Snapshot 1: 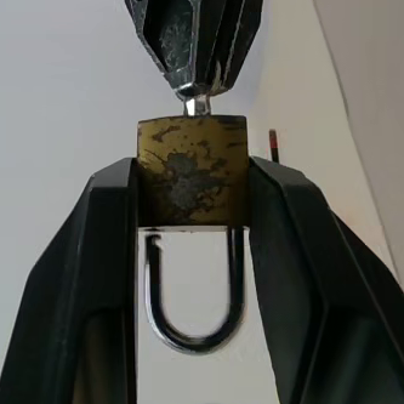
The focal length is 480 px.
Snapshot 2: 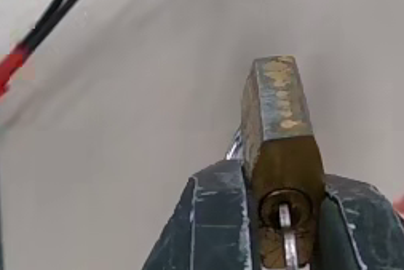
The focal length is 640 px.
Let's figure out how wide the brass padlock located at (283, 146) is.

0.4 in.

